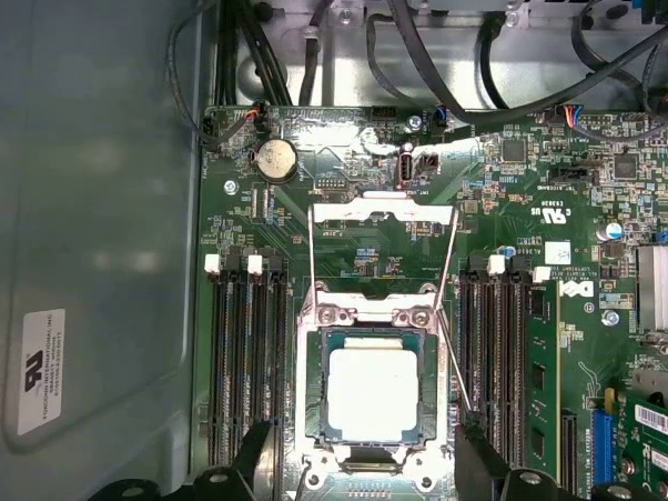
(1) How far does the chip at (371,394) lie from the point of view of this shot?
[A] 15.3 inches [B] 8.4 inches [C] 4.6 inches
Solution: B
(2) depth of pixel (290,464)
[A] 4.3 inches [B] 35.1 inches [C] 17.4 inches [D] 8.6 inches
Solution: D
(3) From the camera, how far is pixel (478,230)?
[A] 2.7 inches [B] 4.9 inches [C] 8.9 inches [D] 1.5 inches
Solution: C
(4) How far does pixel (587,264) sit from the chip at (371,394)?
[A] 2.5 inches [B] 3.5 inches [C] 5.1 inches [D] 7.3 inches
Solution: C
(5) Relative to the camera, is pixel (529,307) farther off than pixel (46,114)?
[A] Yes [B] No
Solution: A
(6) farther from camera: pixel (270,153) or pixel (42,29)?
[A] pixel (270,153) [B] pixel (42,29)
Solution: A
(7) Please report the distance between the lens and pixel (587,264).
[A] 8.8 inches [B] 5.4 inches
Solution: A
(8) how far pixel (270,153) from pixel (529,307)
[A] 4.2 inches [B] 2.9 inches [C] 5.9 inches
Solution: C
